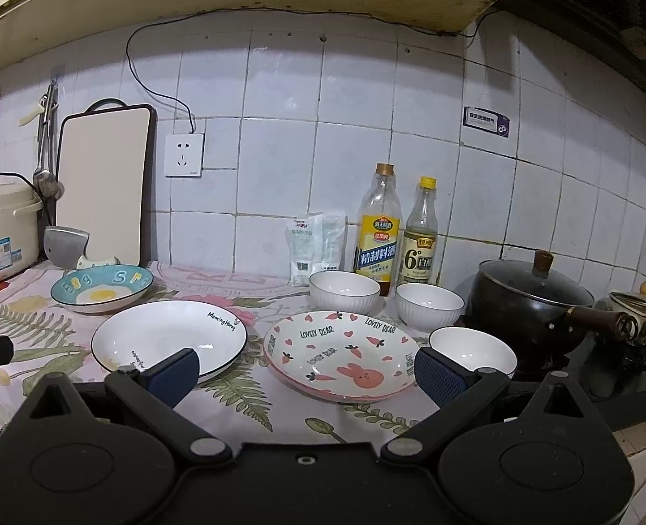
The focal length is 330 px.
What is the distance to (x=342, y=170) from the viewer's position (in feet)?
2.167

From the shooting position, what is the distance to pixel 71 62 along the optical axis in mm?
547

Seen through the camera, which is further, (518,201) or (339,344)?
(518,201)

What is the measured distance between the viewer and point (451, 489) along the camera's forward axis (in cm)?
4.3

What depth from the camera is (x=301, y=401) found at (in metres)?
0.342

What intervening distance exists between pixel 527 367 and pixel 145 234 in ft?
2.625

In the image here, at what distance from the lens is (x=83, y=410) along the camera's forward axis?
56mm

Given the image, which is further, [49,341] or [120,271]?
[120,271]

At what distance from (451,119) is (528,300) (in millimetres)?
403

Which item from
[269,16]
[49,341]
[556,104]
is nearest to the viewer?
[49,341]

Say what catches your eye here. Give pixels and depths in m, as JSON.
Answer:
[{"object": "small packet", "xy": [315, 244], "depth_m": 0.663}, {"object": "lidded black pot", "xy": [530, 299], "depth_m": 0.454}, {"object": "pink plate", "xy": [341, 356], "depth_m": 0.427}]

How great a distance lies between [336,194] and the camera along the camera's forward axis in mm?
674

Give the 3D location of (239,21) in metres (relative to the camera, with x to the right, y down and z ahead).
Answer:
(-0.168, -0.516, 0.559)

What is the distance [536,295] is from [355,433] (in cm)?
35.9

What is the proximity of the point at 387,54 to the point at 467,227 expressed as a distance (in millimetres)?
411

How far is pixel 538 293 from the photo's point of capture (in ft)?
1.492

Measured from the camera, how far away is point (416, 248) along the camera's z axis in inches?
25.33

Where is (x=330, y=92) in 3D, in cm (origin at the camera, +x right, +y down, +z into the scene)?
(1.8, -34.4, 61.3)
